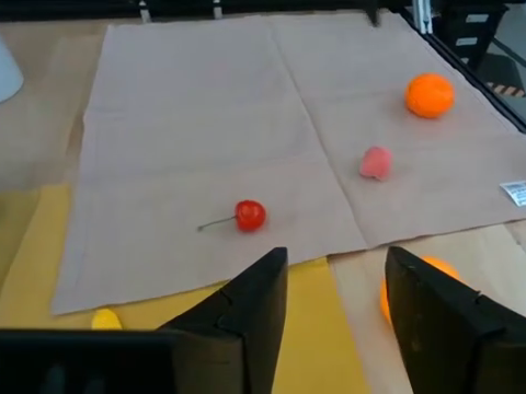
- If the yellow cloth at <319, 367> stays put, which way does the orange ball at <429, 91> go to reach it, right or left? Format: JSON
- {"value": "left"}
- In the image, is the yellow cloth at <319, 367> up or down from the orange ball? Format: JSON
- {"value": "down"}
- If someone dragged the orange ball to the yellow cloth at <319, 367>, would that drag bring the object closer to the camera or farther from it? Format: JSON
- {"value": "closer"}
